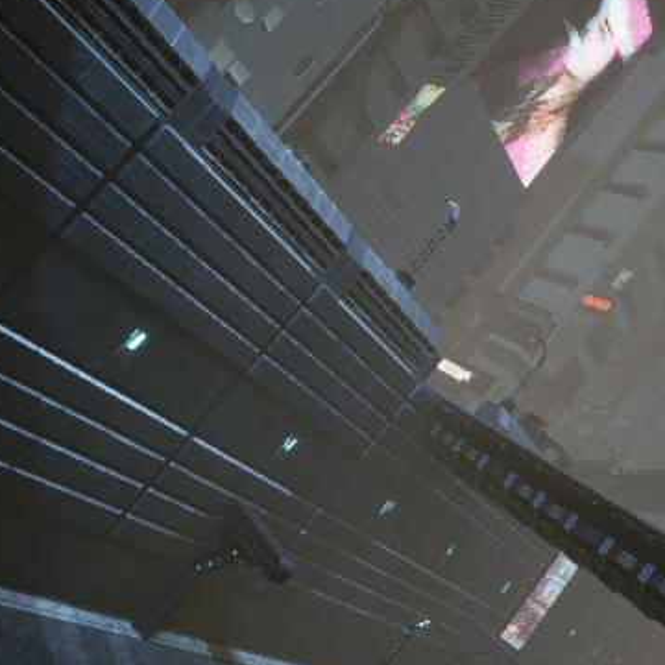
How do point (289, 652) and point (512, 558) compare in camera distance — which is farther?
point (512, 558)

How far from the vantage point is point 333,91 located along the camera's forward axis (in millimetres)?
33752

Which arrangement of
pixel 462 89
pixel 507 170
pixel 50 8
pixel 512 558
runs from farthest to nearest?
pixel 507 170 > pixel 462 89 > pixel 512 558 > pixel 50 8

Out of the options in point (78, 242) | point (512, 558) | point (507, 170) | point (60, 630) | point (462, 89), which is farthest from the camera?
point (507, 170)

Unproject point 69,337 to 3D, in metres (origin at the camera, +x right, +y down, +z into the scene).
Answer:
(-6.27, 0.22, 15.88)

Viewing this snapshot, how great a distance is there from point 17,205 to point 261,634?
1669 cm

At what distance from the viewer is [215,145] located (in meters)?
16.4

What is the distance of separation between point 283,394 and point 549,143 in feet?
103

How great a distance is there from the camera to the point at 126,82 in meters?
15.1

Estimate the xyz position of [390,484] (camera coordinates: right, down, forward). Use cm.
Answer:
(244, 620, 2329)

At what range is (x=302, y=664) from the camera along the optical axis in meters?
24.1

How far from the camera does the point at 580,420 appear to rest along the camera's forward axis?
68.2 m

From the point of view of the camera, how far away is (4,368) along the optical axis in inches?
601

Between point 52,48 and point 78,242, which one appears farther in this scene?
point 78,242

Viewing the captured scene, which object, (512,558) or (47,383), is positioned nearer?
(47,383)

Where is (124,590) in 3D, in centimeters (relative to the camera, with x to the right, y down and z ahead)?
(-621, 800, 1881)

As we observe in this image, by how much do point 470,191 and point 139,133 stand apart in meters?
23.6

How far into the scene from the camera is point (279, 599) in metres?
21.9

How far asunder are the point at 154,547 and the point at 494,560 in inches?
712

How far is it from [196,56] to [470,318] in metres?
49.0

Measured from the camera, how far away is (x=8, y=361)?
15203mm

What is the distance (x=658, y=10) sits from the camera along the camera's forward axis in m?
37.6

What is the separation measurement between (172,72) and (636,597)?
18122 mm
